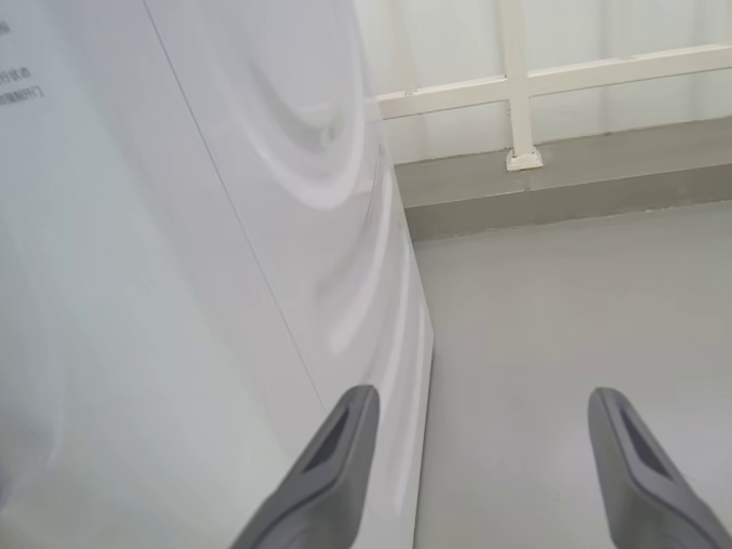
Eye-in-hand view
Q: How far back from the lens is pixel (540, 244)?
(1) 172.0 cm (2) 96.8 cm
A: 2
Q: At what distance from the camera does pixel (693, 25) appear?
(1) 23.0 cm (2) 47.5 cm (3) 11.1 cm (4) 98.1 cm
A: 4
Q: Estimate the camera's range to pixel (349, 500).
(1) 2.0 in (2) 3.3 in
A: 2
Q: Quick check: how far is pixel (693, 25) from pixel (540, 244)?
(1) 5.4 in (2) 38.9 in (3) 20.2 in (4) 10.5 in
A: 3
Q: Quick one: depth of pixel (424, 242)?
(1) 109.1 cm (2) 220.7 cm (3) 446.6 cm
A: 1
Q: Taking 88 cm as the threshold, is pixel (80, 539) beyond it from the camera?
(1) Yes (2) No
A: 2
